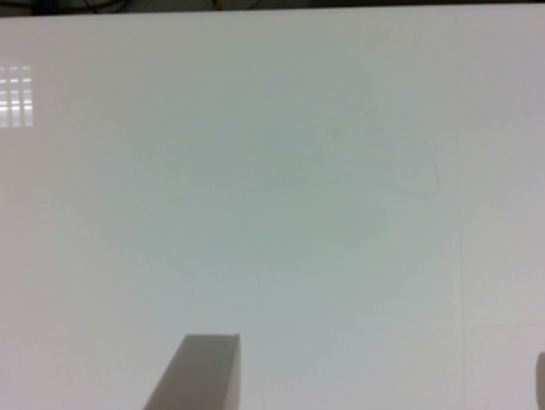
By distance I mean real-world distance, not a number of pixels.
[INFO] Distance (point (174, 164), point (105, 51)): 0.35 m
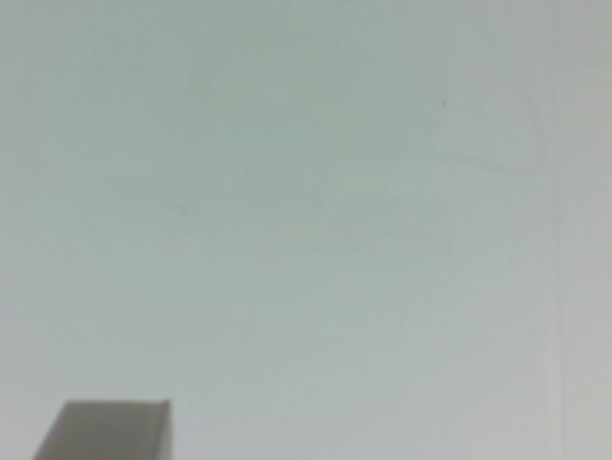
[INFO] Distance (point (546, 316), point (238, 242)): 0.19 m
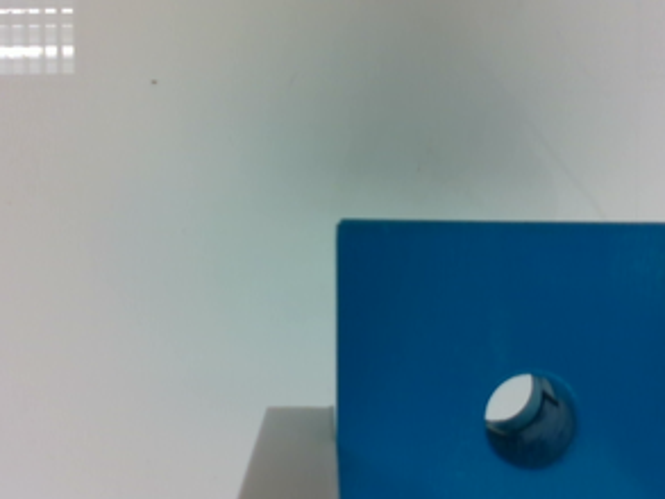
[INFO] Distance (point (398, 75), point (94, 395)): 0.91 m
